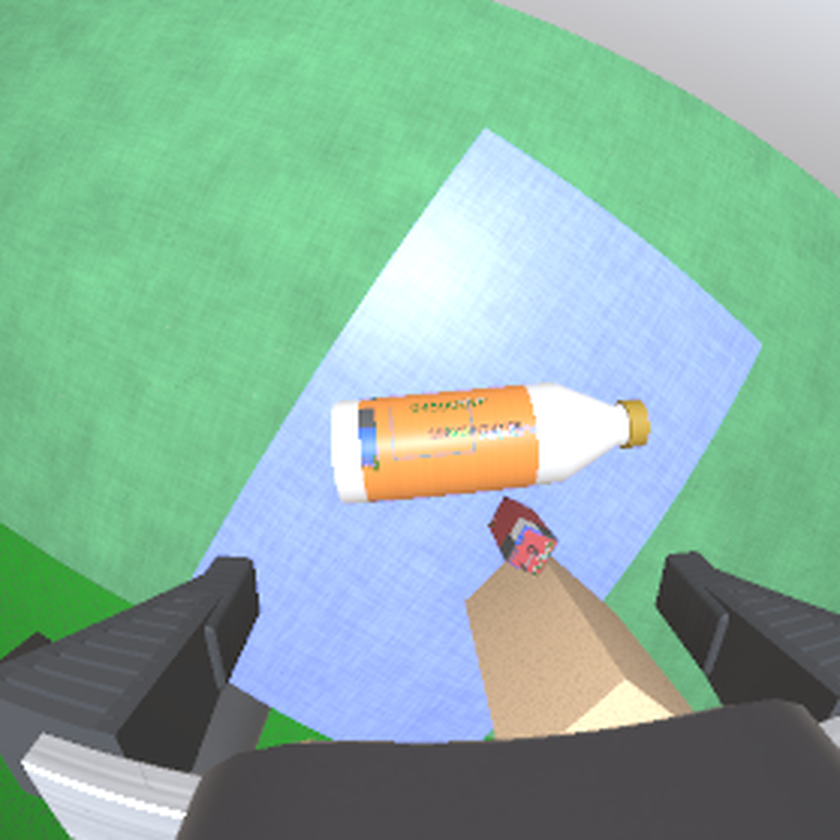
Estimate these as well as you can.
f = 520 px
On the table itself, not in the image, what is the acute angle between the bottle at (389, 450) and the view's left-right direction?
Roughly 5°
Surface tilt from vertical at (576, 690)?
Roughly 0°
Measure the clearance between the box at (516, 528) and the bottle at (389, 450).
Roughly 0.5 inches
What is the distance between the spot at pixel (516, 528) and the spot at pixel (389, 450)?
Roughly 3.3 inches
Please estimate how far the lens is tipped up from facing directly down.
Roughly 7°
